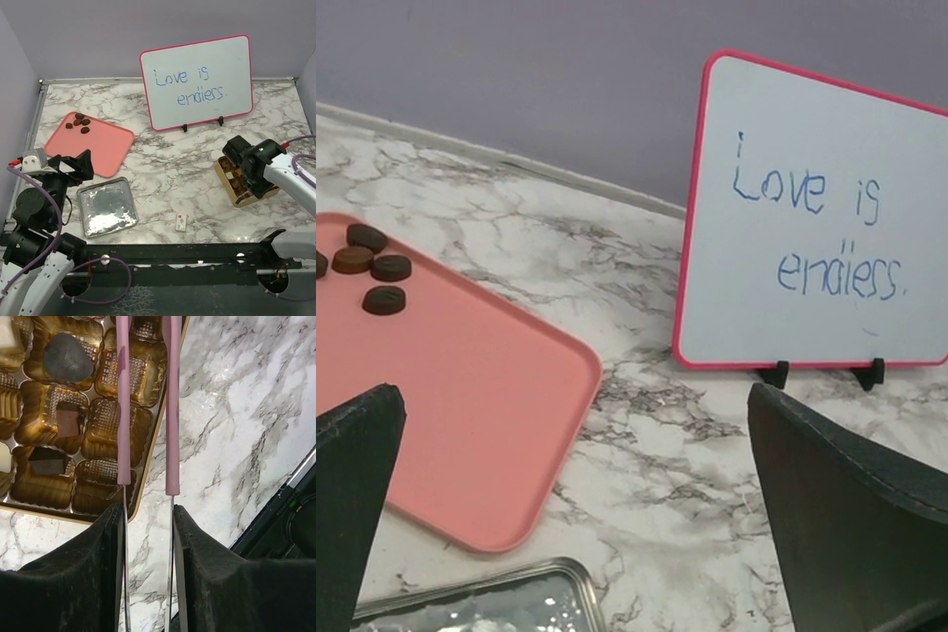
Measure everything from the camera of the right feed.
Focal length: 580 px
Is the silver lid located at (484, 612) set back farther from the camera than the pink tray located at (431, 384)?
nope
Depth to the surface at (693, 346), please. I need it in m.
0.573 m
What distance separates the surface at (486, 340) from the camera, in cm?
51.7 cm
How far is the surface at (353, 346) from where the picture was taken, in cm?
45.6 cm
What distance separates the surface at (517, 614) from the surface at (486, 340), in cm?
23.1 cm
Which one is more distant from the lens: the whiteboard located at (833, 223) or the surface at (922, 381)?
the surface at (922, 381)
